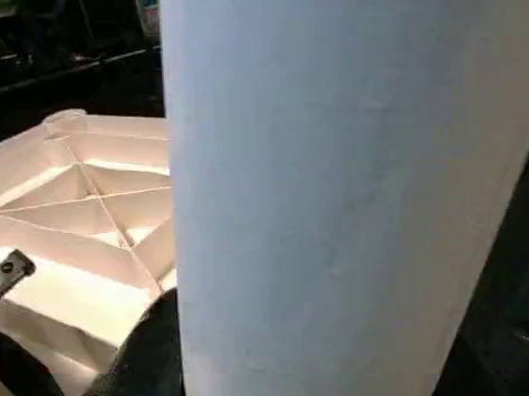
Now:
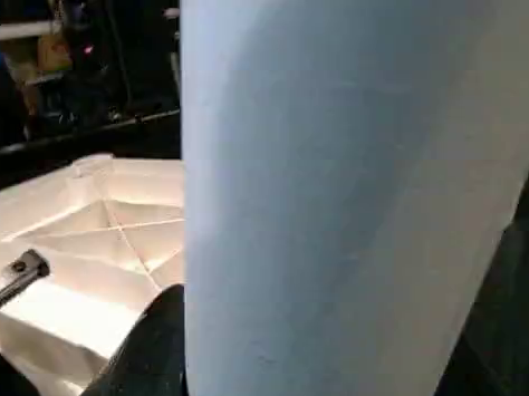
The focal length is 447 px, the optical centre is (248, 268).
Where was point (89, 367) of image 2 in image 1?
[84, 345]
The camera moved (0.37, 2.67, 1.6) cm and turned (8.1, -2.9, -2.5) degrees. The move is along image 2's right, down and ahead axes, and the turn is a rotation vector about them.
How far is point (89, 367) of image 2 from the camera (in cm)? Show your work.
Same point in image 1: (84, 345)
Lens distortion: small
Without the rotation = (84, 345) rotated by (-8.1, 2.9, 2.5) degrees = (100, 403)
Disparity in y = 403 - 367 = 36 px
Pixels from centre = 403 - 268 = 135 px
Depth = (focal length * move down - pixels from centre * move ahead) / disparity = (447 * 2.67 - 135 * 1.6) / 36 = (1193.49 - 216) / 36 = 977.49 / 36 = 27.2 cm
